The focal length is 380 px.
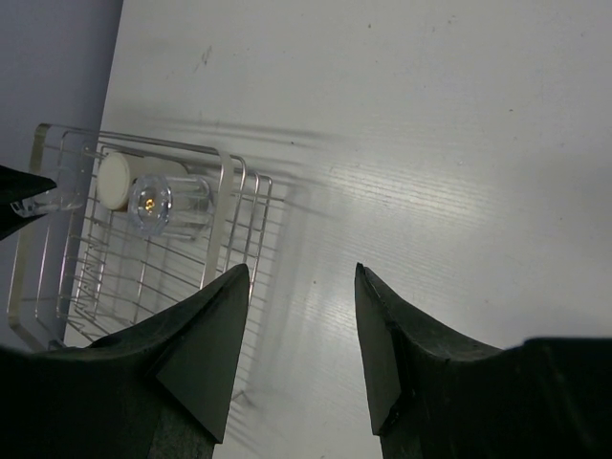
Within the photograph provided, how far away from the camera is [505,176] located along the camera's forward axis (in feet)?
1.00

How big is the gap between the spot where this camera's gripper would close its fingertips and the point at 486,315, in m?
0.22

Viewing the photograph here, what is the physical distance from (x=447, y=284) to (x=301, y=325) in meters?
0.16

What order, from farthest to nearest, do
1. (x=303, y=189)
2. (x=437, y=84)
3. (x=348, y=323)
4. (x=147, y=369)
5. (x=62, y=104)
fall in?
(x=62, y=104) > (x=303, y=189) > (x=348, y=323) > (x=437, y=84) > (x=147, y=369)

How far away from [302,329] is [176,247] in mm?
231

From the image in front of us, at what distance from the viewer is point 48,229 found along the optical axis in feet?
2.13

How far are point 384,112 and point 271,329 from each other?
0.869 feet

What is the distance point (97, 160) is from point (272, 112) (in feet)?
1.30

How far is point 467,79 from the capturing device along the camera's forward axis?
326mm

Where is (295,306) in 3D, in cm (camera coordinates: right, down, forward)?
(-1.9, 8.7, 41.1)

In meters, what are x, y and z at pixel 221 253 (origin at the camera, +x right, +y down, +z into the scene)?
(-0.118, 0.034, 0.478)

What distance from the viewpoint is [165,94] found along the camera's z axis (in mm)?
558

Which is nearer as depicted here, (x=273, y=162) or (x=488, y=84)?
(x=488, y=84)

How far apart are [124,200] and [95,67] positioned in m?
0.41

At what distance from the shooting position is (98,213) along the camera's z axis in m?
0.65

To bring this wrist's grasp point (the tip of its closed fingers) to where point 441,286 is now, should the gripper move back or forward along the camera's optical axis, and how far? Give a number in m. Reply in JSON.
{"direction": "forward", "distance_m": 0.179}

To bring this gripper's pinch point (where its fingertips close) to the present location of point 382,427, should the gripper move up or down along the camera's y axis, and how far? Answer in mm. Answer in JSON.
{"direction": "down", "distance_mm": 29}

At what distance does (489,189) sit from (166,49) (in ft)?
1.66

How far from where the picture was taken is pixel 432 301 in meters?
0.33

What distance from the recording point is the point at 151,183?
373 mm

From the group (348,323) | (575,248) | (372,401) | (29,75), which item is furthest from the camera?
(29,75)

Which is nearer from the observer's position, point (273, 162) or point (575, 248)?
point (575, 248)

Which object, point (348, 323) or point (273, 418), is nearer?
point (348, 323)

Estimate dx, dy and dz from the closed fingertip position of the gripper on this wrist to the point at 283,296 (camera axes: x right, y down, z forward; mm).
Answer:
(-29, 60, 272)

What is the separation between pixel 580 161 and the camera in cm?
27.8

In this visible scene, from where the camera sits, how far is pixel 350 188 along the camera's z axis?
0.38m

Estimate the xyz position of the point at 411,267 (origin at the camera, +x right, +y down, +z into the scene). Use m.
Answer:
(0.090, 0.037, 0.344)
